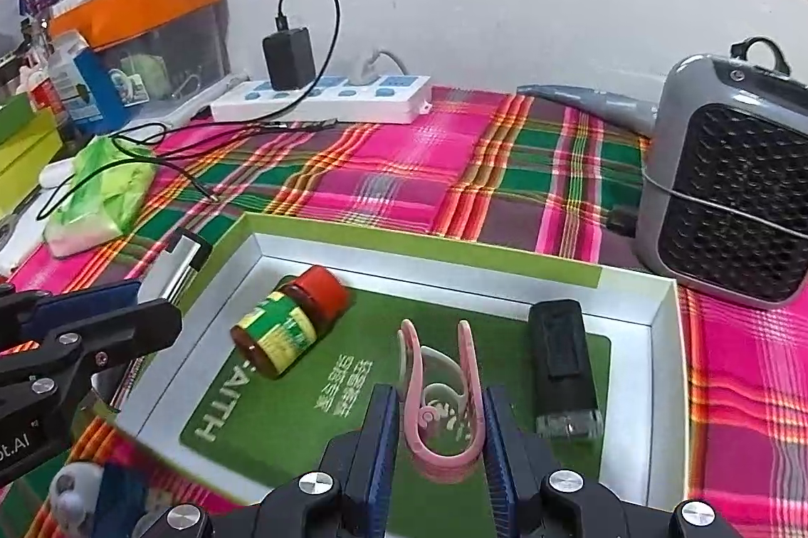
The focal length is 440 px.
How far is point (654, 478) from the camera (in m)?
0.151
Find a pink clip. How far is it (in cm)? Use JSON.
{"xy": [423, 416], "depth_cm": 11.0}
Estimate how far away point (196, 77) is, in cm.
55.6
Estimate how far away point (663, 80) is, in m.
0.478
